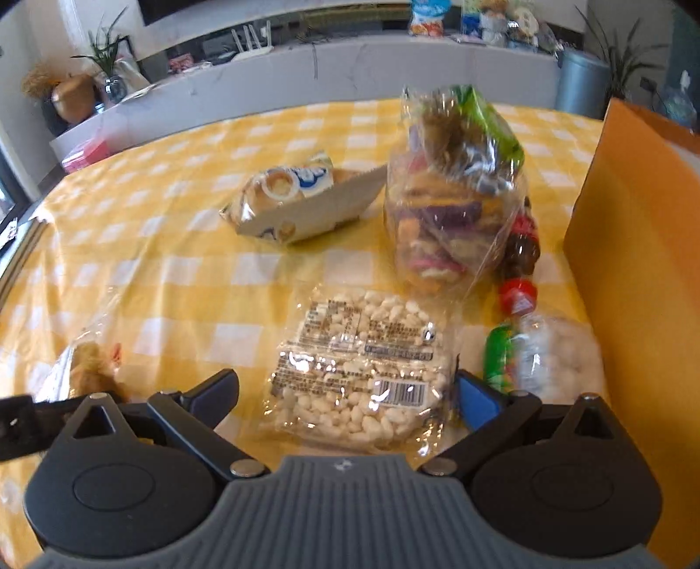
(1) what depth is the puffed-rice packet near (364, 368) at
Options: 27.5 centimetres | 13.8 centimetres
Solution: 13.8 centimetres
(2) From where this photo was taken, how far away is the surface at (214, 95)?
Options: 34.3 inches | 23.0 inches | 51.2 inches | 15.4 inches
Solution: 51.2 inches
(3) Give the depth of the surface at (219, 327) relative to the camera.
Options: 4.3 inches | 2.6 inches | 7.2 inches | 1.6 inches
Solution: 7.2 inches
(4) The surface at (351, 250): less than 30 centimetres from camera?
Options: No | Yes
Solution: Yes
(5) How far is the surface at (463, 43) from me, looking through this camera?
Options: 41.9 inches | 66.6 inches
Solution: 41.9 inches
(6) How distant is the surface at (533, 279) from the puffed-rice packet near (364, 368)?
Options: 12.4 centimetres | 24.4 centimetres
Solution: 12.4 centimetres
